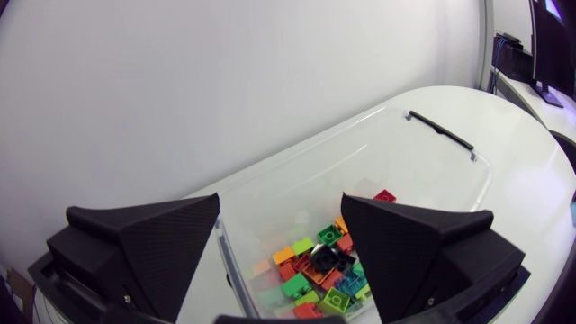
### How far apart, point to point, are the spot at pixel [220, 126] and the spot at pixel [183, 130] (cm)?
8.5cm.

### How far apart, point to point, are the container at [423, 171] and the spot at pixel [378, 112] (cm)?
11.7cm.

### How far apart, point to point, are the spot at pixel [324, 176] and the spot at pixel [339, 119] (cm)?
36.3cm.

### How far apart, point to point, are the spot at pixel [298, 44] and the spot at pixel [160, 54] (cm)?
29.5cm.

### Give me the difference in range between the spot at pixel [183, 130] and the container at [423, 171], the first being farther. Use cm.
16.1cm.

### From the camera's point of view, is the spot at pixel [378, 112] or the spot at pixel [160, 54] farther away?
The spot at pixel [160, 54].

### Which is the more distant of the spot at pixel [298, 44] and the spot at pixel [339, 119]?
The spot at pixel [339, 119].

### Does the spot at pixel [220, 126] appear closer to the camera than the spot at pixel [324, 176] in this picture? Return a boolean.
False

